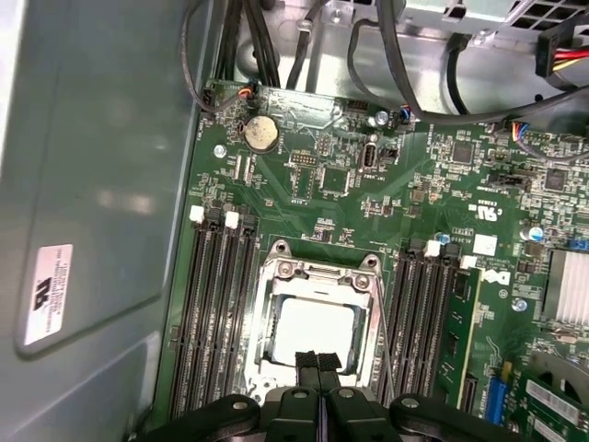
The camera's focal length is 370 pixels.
quick q: the surface at (368, 143) under 270 millimeters from the cam? Answer yes or no.
Answer:
yes
The surface at (423, 143) closer than 400 millimeters to the lens? Answer yes or no.
Answer:
yes
How far from the camera would you say the surface at (529, 291) is, in mm?
Answer:
219
Need depth of the surface at (376, 106) from the camera. Use mm.
Answer:
221
How far is the surface at (442, 238) from me, looking through this camera, in mm?
Answer:
212
Where along the depth axis is the surface at (516, 341), counting from the camera, in mm?
Answer:
219
From the camera, how far is the surface at (548, 154), in mm?
Answer:
219
